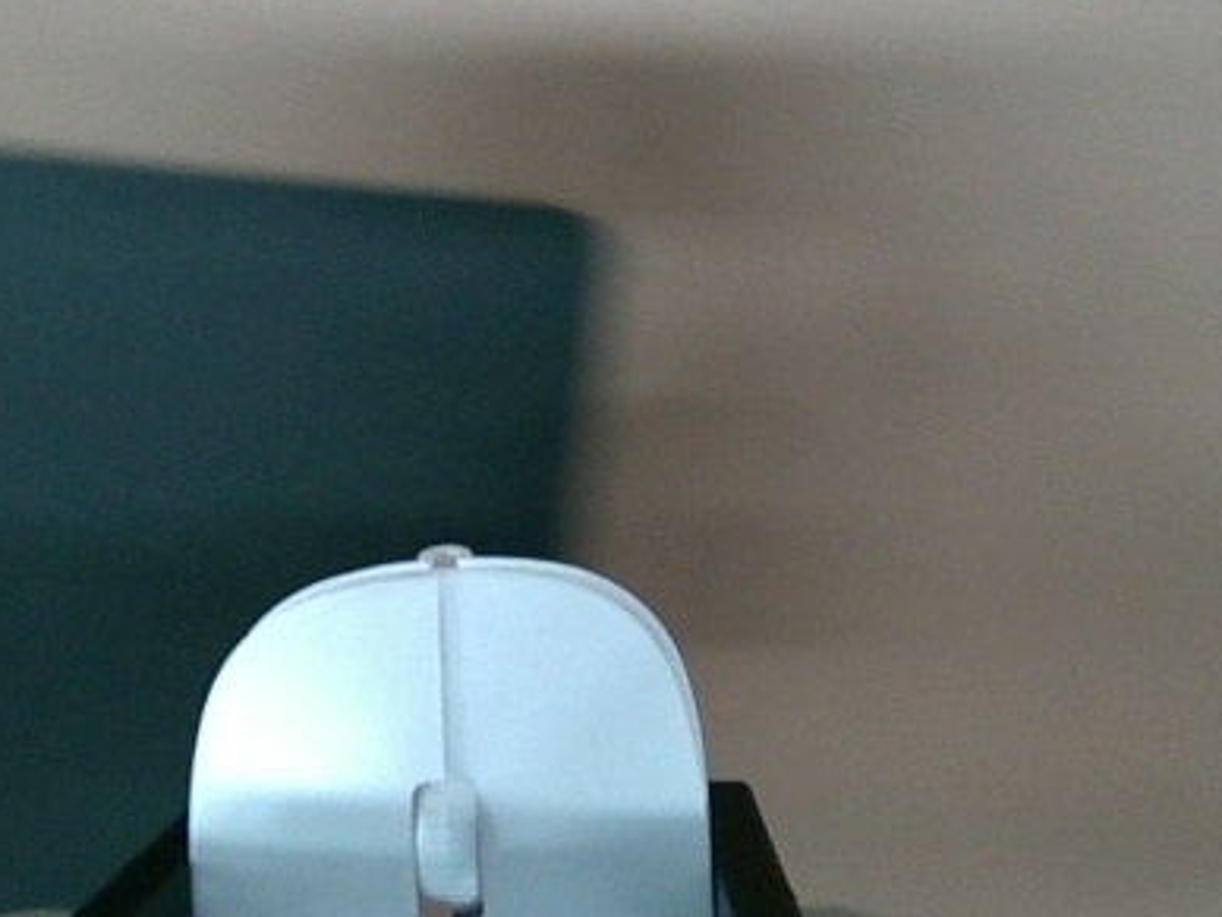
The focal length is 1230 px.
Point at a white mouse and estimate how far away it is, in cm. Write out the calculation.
Location: (451, 852)
Endpoints: (190, 833), (707, 833)
Size in the image = 707 − 190 = 517 px
Real size ≈ 5.7 cm
Depth = focal length × real size ÷ size in the image = 1230 × 5.7 ÷ 517 = 13.6 cm
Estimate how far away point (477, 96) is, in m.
0.221
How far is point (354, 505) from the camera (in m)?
0.250
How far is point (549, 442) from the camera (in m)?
0.244
